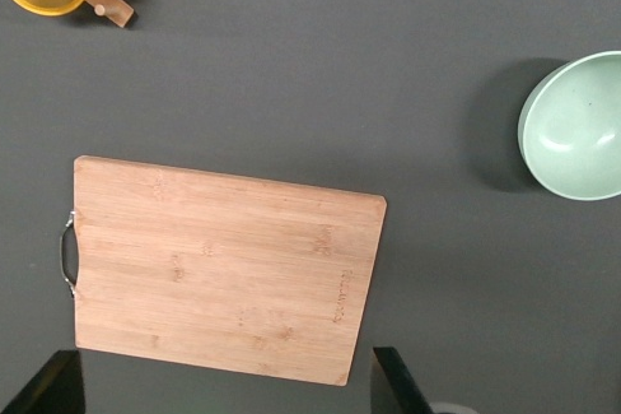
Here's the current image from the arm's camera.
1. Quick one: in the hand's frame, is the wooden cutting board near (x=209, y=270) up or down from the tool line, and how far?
5.7 cm down.
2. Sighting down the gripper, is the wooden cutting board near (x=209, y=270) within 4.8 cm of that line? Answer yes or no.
No.
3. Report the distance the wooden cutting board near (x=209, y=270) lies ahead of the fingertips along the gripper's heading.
Roughly 38.1 cm.
